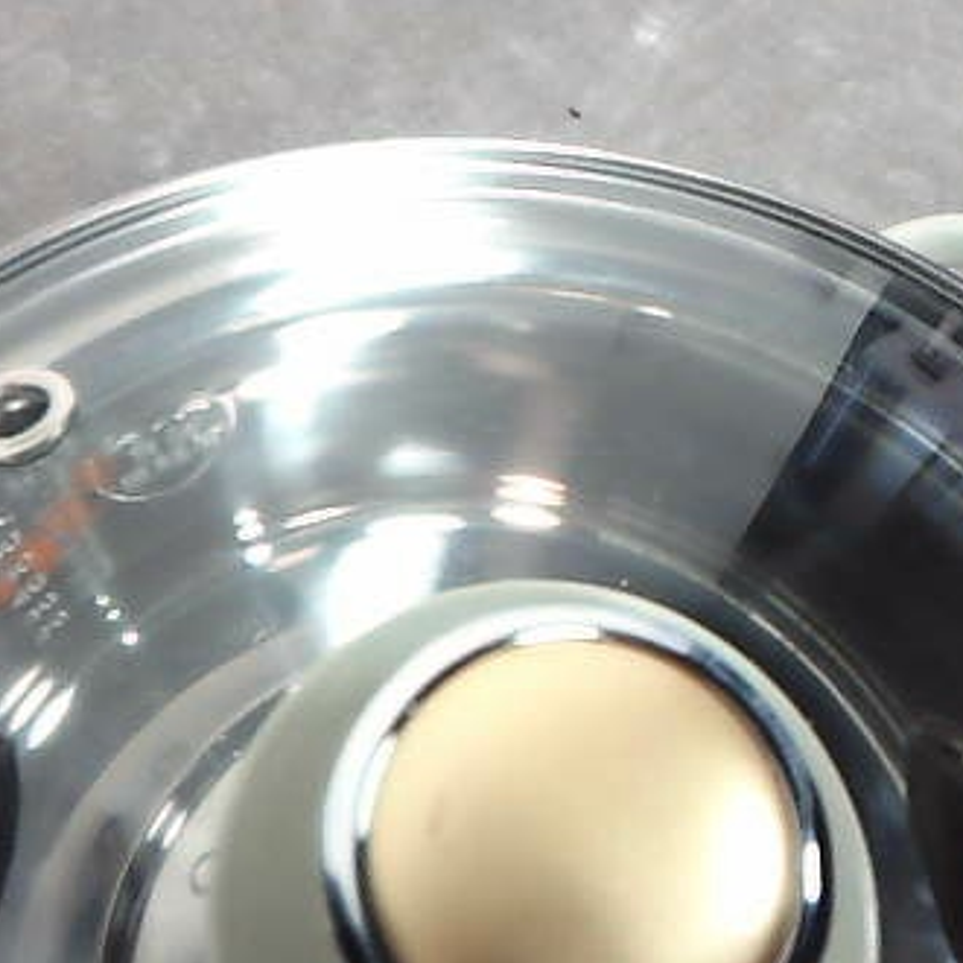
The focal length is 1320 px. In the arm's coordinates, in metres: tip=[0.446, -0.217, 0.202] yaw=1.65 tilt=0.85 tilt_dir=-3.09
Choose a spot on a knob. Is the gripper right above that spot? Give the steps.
Knob: at (582, 859)
Going straight down, the gripper lands at: (464, 771)
Offset right in the image ≈ 0.010 m
Offset up in the image ≈ -0.011 m
Image right, in the arm's axes = (cos(yaw), sin(yaw)) = (cos(1.65), sin(1.65)) = (-0.079, 0.997)
Image up, in the arm's axes = (-sin(yaw), cos(yaw)) = (-0.997, -0.079)
Move = offset right × image right + offset up × image up = 0.010 × (-0.079, 0.997) + (-0.011) × (-0.997, -0.079) = (0.010, 0.011) m
New position = tip + move = (0.446, -0.217) + (0.010, 0.011) = (0.456, -0.206) m
Distance to move = √(0.010² + 0.011²) = 0.015 m
Lined up (within 0.02 m)? 0.015 < 0.02, so yes
